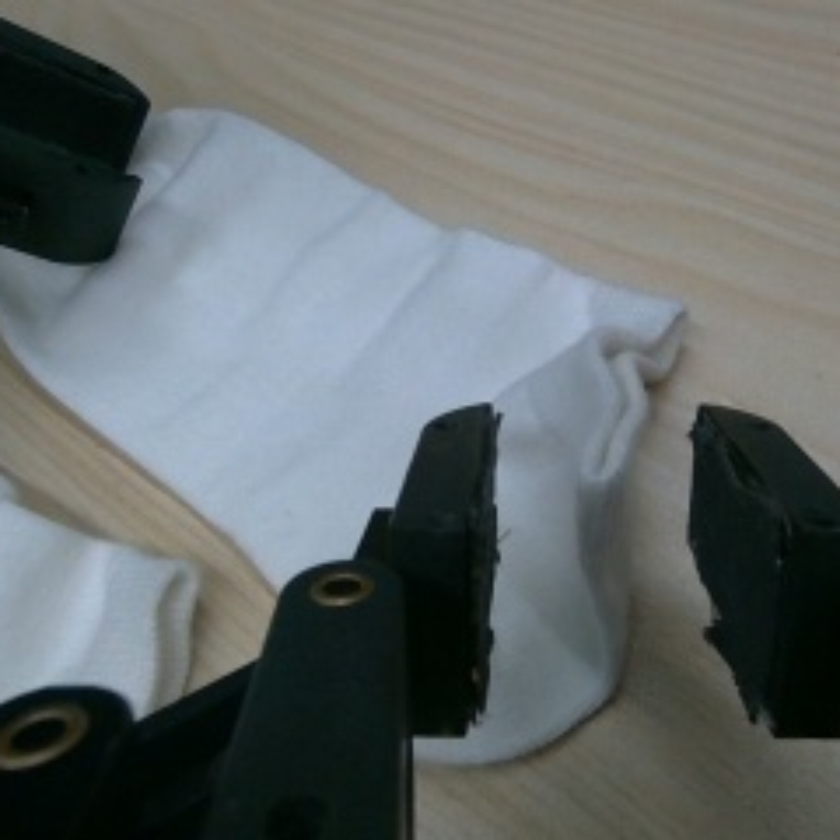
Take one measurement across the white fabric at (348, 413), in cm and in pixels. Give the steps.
Actual size ≈ 8.1 cm
Edge pixels: (232, 533), (513, 246)
Apparent size = √((513 - 232)² + (533 - 246)²) = 402 px
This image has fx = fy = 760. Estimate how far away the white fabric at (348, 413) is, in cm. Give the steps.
Distance = focal length × actual size / apparent size = 760 × 8.1 / 402 = 15.3 cm
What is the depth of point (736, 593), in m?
0.08
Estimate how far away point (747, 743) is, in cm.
11.4
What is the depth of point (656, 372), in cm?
14.6
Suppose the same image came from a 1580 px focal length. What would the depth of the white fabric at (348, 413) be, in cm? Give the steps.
Distance = focal length × actual size / apparent size = 1580 × 8.1 / 402 = 31.8 cm
